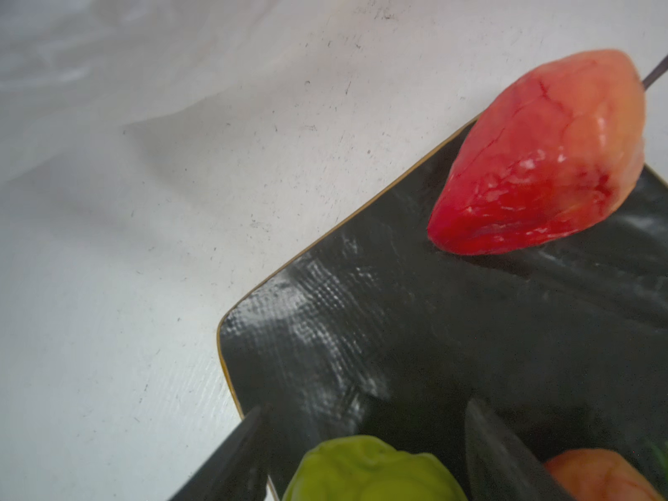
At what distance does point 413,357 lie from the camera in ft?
0.406

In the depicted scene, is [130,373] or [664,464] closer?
[664,464]

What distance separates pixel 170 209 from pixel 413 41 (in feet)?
0.603

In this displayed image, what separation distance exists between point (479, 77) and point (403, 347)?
14.6cm

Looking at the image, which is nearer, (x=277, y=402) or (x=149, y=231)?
(x=277, y=402)

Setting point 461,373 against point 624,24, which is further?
point 624,24

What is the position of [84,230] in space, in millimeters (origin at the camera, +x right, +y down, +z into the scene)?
(-173, -13, 196)

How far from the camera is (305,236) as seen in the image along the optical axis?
15.9 centimetres

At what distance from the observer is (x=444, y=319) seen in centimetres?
12.5

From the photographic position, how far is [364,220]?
143 millimetres

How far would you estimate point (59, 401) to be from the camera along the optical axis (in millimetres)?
170

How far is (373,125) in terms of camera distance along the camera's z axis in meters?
0.166

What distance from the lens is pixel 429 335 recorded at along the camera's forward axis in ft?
0.410

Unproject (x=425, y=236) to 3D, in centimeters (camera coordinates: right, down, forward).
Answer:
(4.4, -0.7, 13.5)

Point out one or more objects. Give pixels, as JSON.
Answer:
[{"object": "green pear", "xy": [368, 470]}]

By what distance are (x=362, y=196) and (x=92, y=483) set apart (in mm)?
209

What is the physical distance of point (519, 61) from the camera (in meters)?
0.156
